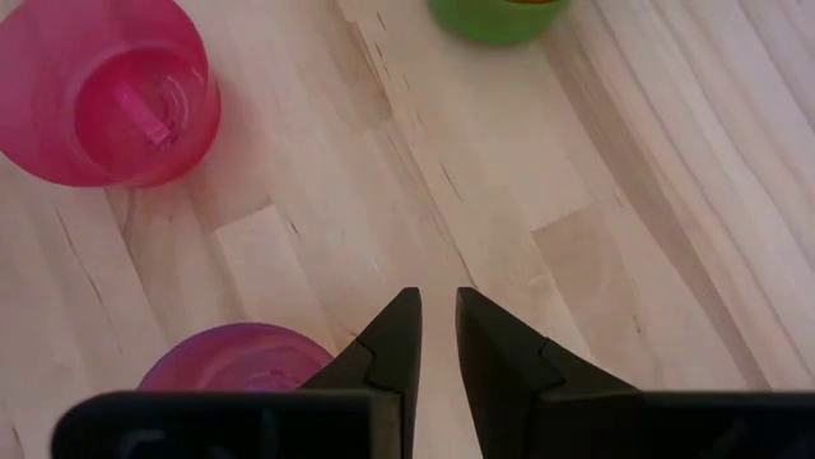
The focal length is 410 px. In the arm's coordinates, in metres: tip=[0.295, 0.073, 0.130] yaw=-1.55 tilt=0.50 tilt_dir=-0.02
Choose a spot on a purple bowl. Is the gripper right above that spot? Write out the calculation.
Purple bowl: pixel (236, 357)
Spot straight below the gripper: (415, 294)
Error right in the picture ≈ -0.106 m
Error up in the picture ≈ -0.037 m
Picture right, in the arm's axes = (cos(yaw), sin(yaw)) = (cos(-1.55), sin(-1.55)) = (0.021, -1.000)
Picture up, in the arm's axes = (-sin(yaw), cos(yaw)) = (1.000, 0.021)
Move = error right × picture right + error up × picture up = -0.106 × (0.021, -1.000) + (-0.037) × (1.000, 0.021) = (-0.039, 0.105) m
New position = tip + move = (0.295, 0.073) + (-0.039, 0.105) = (0.256, 0.178) m
Length of the move = √((-0.039)² + 0.105²) = 0.112 m
Lined up (within 0.02 m)? 0.112 ≥ 0.02, so no
